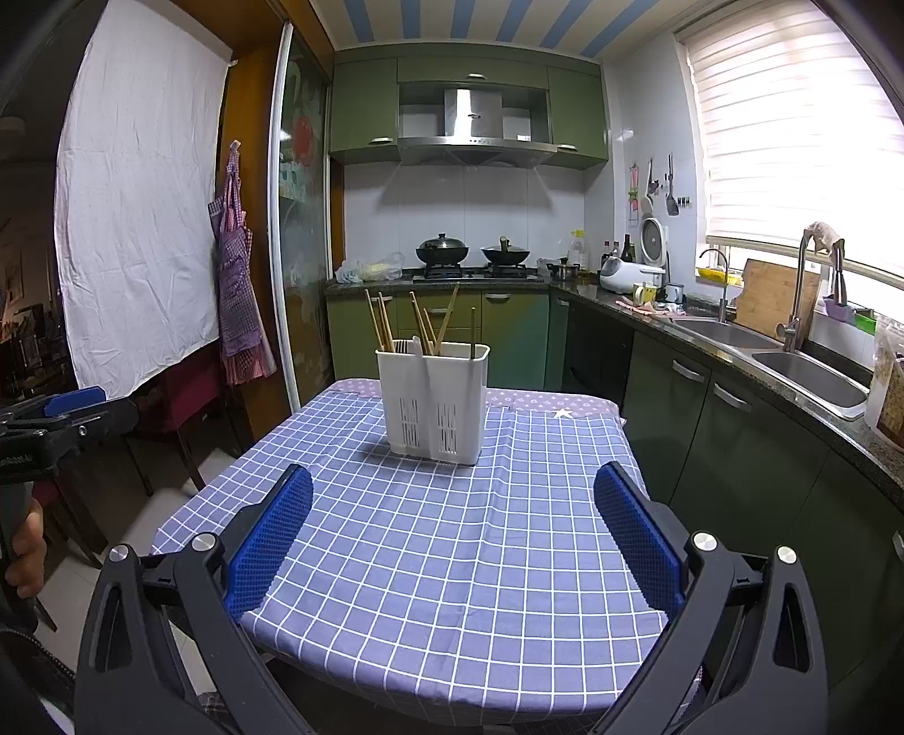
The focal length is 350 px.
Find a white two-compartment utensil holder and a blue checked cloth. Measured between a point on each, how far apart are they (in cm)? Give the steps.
White two-compartment utensil holder: at (434, 399), depth: about 44.8 cm
Blue checked cloth: at (444, 593), depth: about 27.9 cm
Difference in the image plane: about 17.3 cm
Depth difference = 44.8 - 27.9 = 16.9 cm
Total distance = sqrt(difference in the image plane^2 + depth difference^2) = sqrt(17.3^2 + 16.9^2) = 24.2 cm
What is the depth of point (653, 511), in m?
0.077
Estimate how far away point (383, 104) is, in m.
1.587
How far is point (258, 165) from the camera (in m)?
1.104
